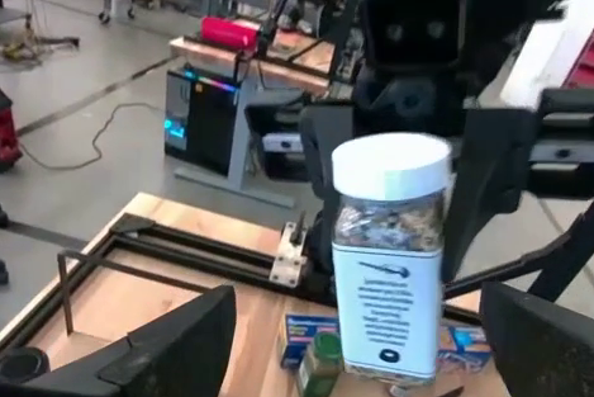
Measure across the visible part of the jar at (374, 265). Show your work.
Real size ≈ 4.0 cm
Opposite edges: (333, 265), (440, 265)
Apparent size = 440 − 333 = 107 px
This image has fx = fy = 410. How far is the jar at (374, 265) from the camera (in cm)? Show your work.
Distance = focal length × real size / apparent size = 410 × 4.0 / 107 = 15.3 cm
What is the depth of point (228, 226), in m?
0.849
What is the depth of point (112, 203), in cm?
207.8
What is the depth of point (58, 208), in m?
1.952
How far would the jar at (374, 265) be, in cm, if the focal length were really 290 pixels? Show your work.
Distance = focal length × real size / apparent size = 290 × 4.0 / 107 = 10.8 cm
